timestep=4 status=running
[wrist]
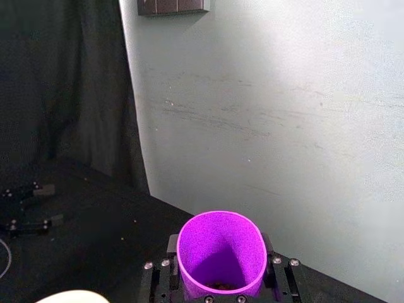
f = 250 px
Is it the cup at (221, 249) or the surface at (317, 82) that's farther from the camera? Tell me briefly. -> The surface at (317, 82) is the more distant one.
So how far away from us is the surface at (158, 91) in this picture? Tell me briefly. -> It's about 0.924 metres away.
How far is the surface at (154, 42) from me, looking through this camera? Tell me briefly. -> About 0.868 metres.
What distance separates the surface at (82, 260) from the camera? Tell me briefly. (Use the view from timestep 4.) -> About 0.462 metres from the camera.
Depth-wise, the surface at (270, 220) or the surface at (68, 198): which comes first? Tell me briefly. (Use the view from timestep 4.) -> The surface at (68, 198), I think.
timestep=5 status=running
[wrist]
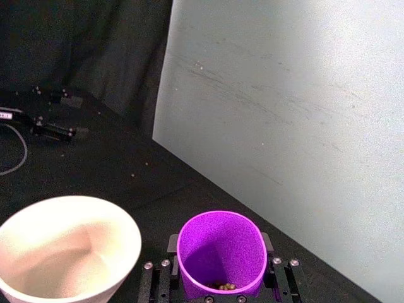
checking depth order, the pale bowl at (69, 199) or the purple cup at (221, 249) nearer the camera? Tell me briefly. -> The closer one is the purple cup.
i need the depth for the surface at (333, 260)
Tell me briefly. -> Depth: 0.724 metres.
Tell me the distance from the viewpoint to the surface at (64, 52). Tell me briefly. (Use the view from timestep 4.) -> About 0.811 metres.
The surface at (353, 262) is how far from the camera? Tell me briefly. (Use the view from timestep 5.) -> 0.694 metres.
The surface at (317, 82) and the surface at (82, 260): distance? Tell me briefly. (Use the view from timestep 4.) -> Around 0.654 metres.
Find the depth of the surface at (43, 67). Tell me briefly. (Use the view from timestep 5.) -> Around 0.774 metres.
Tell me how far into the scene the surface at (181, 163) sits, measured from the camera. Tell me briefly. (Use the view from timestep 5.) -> It's roughly 0.593 metres from the lens.
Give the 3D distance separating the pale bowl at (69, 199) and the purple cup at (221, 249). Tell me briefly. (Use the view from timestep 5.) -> Close to 0.215 metres.
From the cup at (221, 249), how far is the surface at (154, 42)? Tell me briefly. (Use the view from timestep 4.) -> Roughly 0.855 metres in a straight line.
